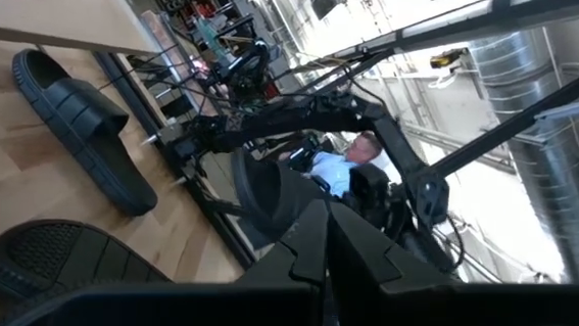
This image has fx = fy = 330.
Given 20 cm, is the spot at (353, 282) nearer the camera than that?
yes

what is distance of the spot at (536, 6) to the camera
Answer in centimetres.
146.3 cm from the camera.

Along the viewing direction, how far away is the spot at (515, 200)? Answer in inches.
129.5 in, roughly.

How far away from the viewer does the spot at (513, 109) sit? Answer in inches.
I'd say 101.1 in.

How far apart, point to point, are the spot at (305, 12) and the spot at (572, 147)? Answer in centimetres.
Around 369.9 cm.

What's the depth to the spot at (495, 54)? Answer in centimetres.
The camera is 238.9 cm from the spot at (495, 54).

